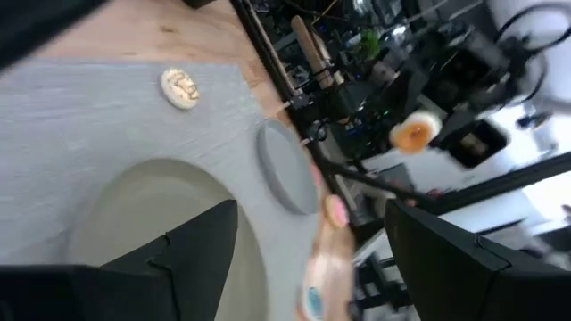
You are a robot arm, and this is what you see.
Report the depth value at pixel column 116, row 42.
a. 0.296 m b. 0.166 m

a. 0.296 m

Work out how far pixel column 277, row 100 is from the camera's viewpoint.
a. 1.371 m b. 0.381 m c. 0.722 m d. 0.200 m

c. 0.722 m

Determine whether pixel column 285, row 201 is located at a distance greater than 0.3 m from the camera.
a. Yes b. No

a. Yes

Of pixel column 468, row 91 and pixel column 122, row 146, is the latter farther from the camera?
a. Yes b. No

b. No

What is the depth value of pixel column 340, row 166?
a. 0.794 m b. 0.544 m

a. 0.794 m

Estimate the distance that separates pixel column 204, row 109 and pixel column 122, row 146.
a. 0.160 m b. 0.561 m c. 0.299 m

a. 0.160 m

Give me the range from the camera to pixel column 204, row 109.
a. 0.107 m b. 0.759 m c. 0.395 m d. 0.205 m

c. 0.395 m

